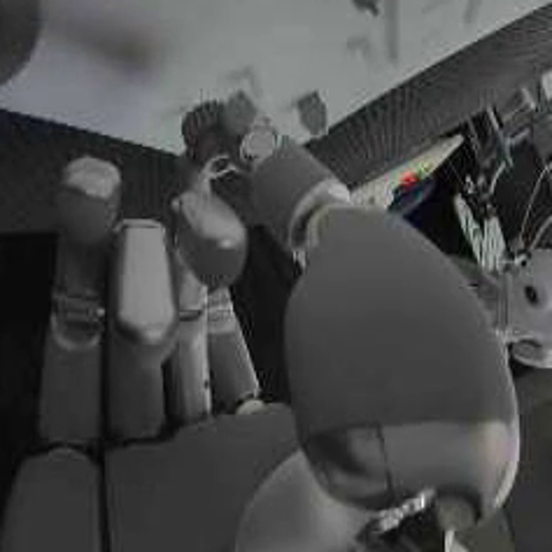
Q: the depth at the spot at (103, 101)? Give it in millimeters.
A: 121 millimeters
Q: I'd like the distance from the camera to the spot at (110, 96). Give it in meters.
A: 0.121 meters
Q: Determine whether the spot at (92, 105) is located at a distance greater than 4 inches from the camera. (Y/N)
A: Y
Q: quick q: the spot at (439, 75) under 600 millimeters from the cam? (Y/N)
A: Y
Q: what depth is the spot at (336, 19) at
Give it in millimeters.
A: 138 millimeters
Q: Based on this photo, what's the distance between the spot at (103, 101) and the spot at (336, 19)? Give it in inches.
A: 4.8 inches
